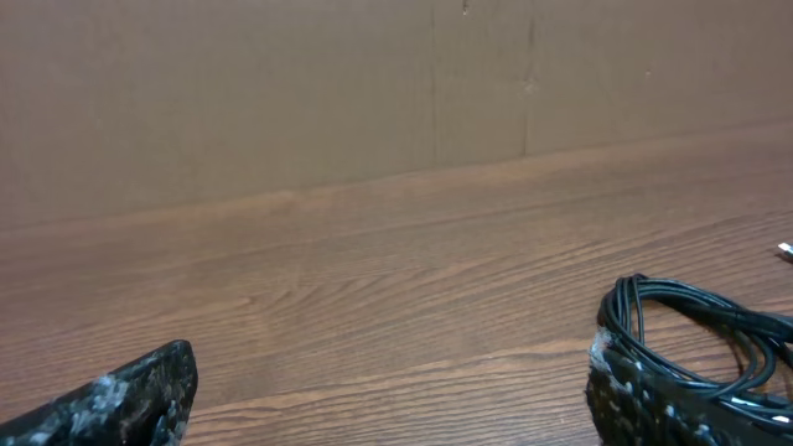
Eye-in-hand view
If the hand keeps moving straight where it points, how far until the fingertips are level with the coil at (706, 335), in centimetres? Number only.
16.7
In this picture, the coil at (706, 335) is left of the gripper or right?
right
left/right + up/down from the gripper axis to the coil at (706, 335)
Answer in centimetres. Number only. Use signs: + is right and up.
(23.8, -13.9)
